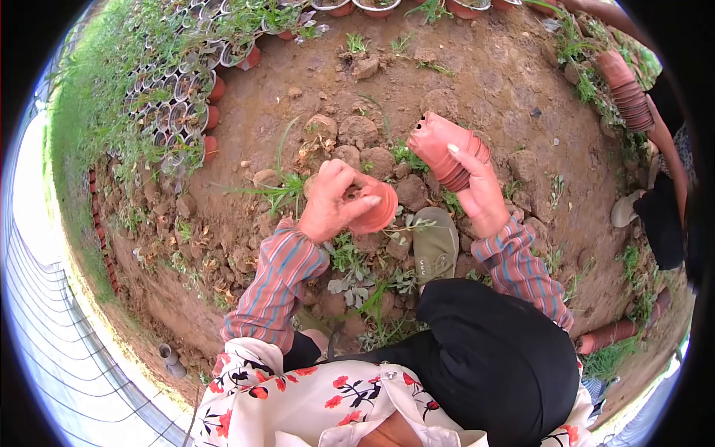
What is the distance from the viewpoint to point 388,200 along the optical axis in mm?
359

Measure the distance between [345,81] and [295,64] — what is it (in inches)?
5.38

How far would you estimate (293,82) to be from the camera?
42.5 cm

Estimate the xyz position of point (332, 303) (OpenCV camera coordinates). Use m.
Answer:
(-0.056, 0.178, 0.586)

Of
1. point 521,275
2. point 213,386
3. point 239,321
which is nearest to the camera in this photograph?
point 213,386

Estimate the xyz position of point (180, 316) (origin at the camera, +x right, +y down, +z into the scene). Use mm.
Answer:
(-932, 432, 911)

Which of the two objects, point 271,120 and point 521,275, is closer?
point 521,275

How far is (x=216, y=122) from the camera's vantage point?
0.482 m

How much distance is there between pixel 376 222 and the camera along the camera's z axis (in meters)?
0.368

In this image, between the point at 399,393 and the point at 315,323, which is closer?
the point at 399,393

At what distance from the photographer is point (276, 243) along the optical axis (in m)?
0.284

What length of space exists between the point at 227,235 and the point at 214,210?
4.33 inches

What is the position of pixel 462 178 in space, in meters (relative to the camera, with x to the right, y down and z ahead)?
(0.156, -0.083, 0.293)

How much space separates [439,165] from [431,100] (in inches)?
6.40

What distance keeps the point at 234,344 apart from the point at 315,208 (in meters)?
0.225

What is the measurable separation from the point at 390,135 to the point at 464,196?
22.6 centimetres

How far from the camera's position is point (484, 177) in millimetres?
255

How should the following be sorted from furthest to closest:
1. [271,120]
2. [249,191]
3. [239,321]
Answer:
[249,191]
[271,120]
[239,321]

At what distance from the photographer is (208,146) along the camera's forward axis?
0.469m

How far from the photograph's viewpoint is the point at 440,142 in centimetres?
28.1

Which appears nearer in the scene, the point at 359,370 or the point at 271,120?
the point at 359,370

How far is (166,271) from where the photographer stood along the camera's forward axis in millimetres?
783

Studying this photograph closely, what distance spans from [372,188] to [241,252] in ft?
1.353
